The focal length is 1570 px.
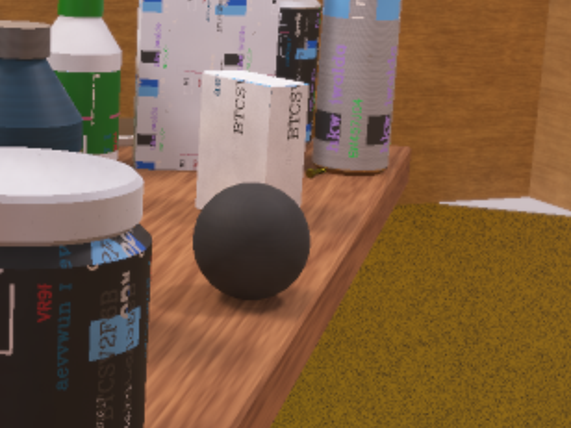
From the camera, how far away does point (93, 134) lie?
1.03 meters

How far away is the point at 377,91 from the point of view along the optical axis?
107.9 cm

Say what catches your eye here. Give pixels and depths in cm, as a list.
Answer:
- box (251,132): 90.9 cm
- jar (6,347): 44.1 cm

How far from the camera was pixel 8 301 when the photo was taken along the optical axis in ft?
1.44

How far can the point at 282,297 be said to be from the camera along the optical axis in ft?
2.52

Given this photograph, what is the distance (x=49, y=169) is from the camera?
47.7cm

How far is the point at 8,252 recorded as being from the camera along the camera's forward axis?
0.44 m
